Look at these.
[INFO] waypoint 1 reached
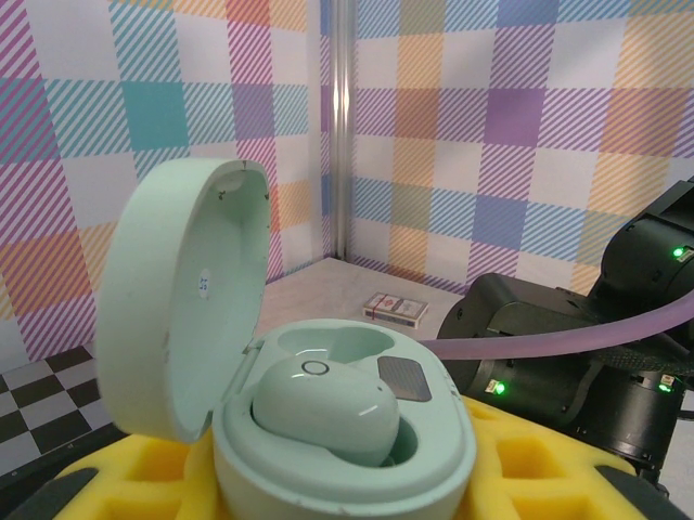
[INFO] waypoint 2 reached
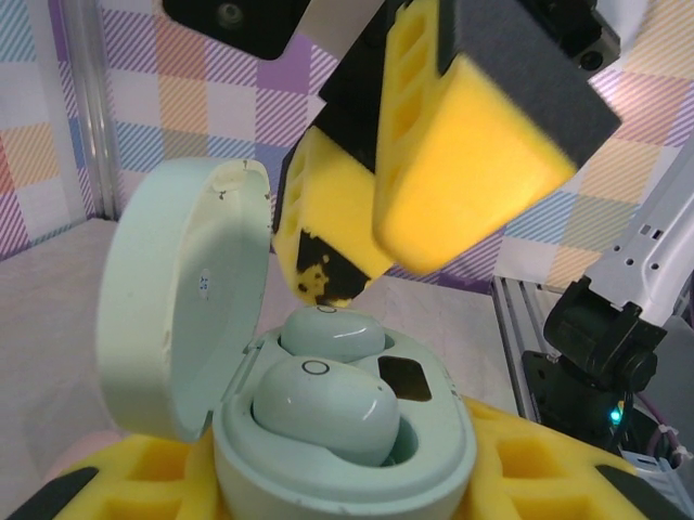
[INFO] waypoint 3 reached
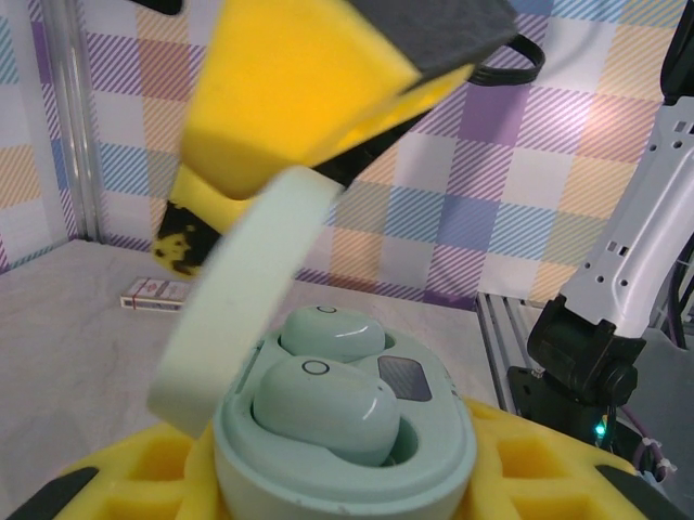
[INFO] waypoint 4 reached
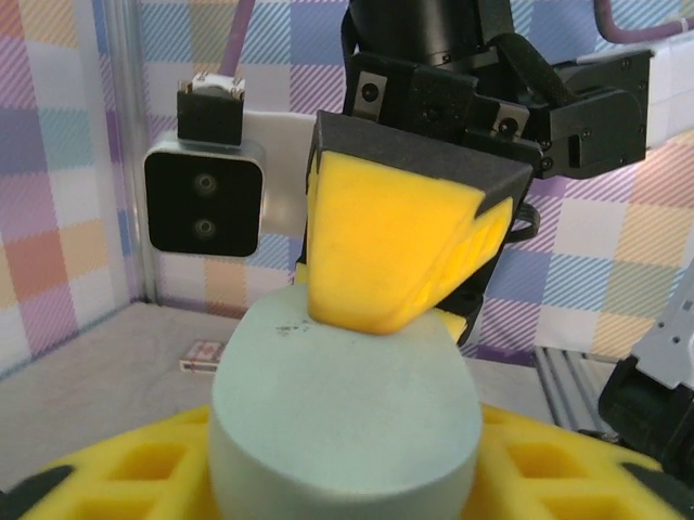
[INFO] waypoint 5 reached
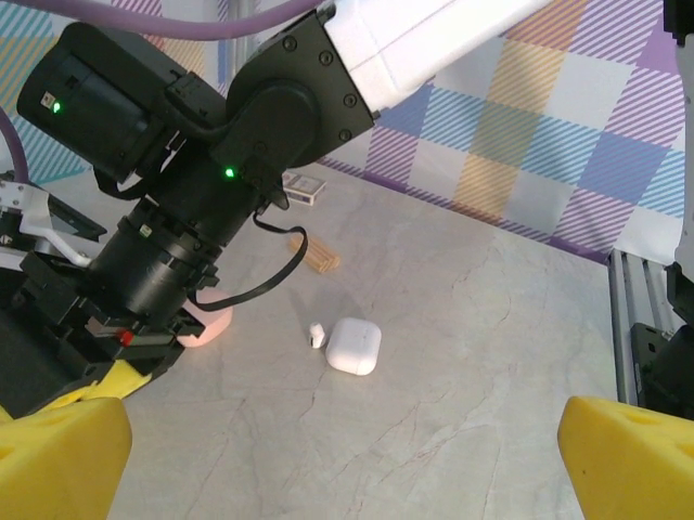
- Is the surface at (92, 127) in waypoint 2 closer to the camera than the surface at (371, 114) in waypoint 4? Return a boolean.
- false
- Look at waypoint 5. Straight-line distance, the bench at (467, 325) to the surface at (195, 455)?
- around 0.290 metres
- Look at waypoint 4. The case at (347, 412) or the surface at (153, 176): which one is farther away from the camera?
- the surface at (153, 176)
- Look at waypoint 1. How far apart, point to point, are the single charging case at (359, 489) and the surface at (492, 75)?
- around 0.759 metres
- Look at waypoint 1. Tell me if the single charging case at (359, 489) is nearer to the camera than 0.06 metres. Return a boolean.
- true
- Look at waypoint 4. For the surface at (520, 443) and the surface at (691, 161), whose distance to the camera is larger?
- the surface at (691, 161)
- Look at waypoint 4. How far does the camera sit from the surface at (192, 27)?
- around 0.701 metres
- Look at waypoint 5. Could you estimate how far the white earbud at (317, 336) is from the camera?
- around 0.380 metres
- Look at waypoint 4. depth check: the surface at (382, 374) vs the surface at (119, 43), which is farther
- the surface at (119, 43)
